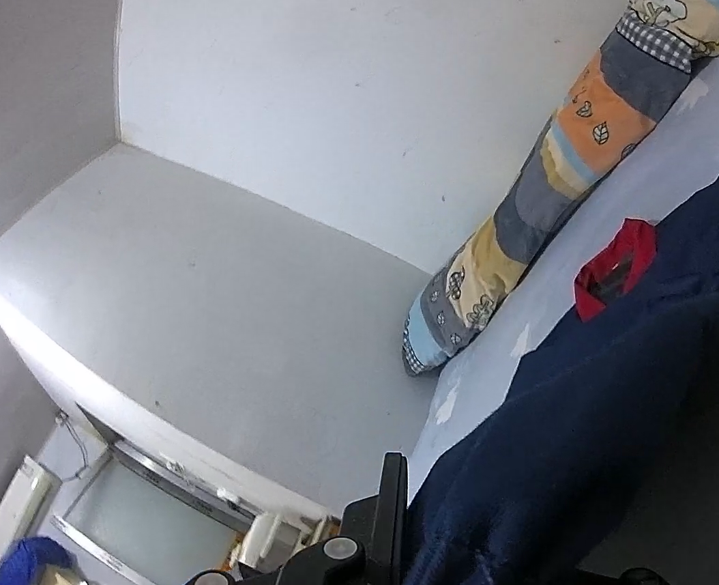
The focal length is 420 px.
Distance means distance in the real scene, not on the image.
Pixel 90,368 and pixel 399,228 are 126 cm apart.
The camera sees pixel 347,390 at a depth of 135 cm.
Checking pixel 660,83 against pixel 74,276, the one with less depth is pixel 660,83.
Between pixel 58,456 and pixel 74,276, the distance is 154 cm.
